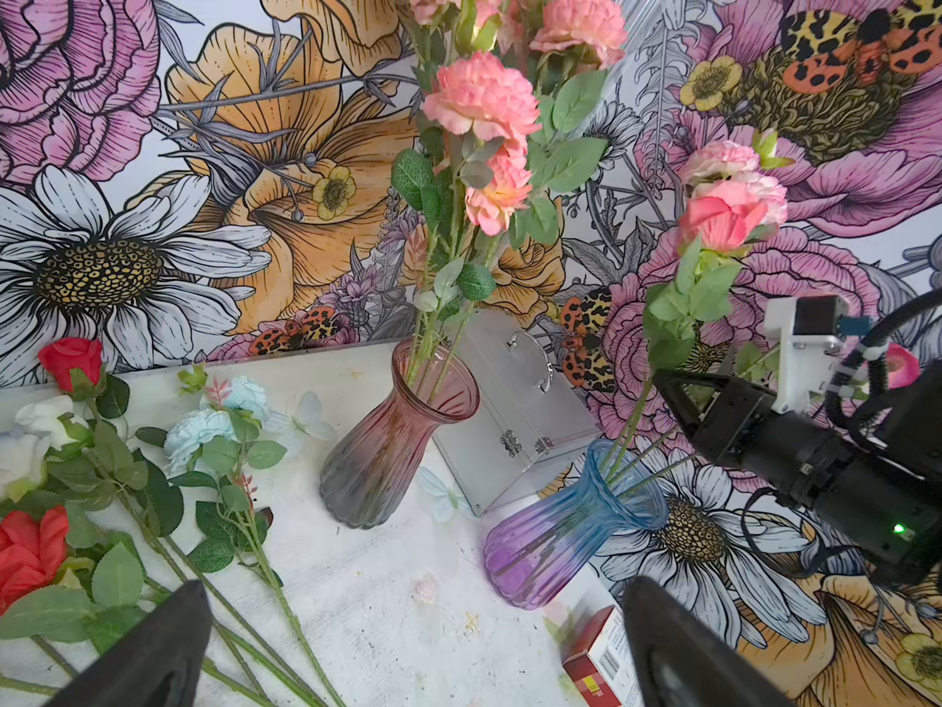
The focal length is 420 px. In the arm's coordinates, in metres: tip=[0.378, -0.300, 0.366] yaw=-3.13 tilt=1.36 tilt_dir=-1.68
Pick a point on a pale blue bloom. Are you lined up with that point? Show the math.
Pale blue bloom: pixel (203, 426)
Going straight down, the gripper lands: below the image
Offset right in the image: about -0.090 m
Offset up in the image: about 0.255 m
Image right, in the arm's axes = (cos(yaw), sin(yaw)) = (cos(-3.13), sin(-3.13)) = (-1.000, -0.012)
Image up, in the arm's axes = (-sin(yaw), cos(yaw)) = (0.012, -1.000)
Move = offset right * image right + offset up * image up = -0.090 * (-1.000, -0.012) + 0.255 * (0.012, -1.000) = (0.093, -0.254) m
Target = tip + move = (0.378, -0.300) + (0.093, -0.254) = (0.471, -0.554) m
Distance to move = sqrt(0.093^2 + (-0.254)^2) = 0.270 m
Lined up (within 0.02 m)? 0.270 >= 0.02, so no
